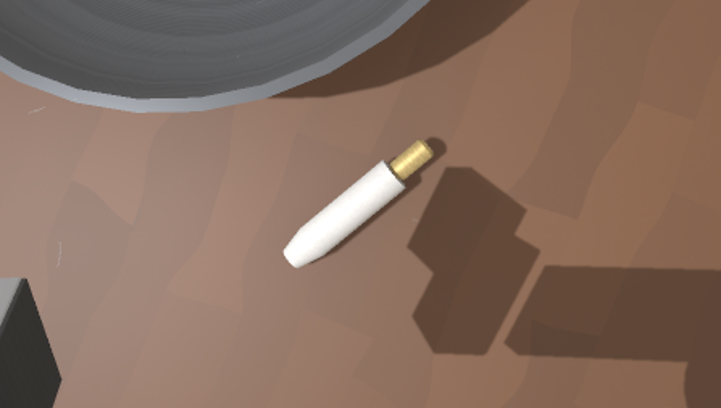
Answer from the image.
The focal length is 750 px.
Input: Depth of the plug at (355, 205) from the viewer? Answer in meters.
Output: 0.186 m
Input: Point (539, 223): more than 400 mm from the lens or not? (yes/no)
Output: No
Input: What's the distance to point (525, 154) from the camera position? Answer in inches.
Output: 7.4 in
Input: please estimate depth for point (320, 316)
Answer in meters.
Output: 0.199 m
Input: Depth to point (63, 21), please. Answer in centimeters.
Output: 18.2 cm
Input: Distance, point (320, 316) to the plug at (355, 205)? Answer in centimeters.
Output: 3.3 cm
